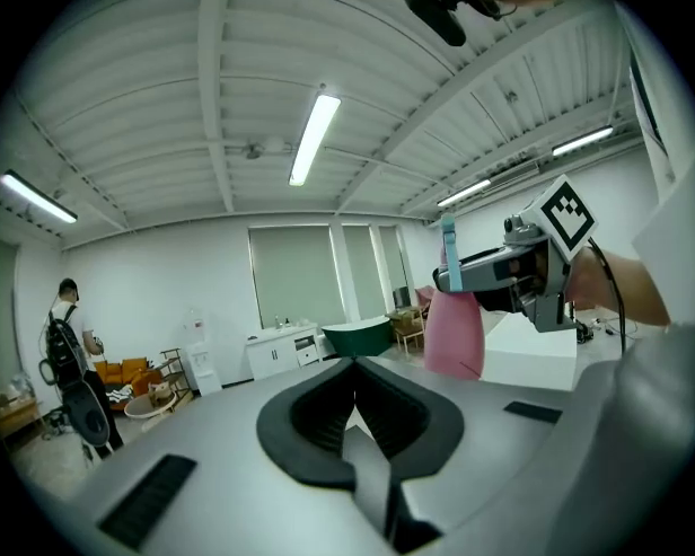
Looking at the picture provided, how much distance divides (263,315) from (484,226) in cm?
512.2

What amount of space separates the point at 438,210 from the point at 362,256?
2625mm

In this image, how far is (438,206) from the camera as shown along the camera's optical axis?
3.920 m

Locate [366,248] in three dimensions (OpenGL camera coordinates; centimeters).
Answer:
(39.8, 63.1, -359.2)

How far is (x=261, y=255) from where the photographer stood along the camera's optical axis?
2672mm

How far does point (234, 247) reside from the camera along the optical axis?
2440mm

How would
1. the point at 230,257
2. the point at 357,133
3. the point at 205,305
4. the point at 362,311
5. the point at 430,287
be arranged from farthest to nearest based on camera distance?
the point at 430,287 > the point at 362,311 > the point at 230,257 > the point at 205,305 > the point at 357,133

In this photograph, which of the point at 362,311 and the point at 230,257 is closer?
the point at 230,257

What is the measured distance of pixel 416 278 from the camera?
4.061m

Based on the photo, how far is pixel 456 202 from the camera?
370.4cm

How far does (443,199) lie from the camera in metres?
3.059

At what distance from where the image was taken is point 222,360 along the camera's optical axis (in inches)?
82.53

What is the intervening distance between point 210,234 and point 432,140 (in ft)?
11.542

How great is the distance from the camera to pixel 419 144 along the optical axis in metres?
1.800

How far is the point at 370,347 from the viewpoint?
2.578 m

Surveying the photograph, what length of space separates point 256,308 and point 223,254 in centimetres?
101.5

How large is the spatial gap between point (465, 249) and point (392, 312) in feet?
8.949

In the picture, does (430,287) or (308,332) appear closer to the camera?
(308,332)

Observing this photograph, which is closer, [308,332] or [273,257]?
[308,332]

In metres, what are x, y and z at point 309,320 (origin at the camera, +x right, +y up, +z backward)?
(-0.667, -0.758, -2.914)

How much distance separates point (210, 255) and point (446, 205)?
17.221 feet

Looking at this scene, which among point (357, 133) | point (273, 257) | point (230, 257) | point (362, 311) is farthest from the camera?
point (362, 311)

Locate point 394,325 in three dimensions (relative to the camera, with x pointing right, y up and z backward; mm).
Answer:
(841, -855, -2941)
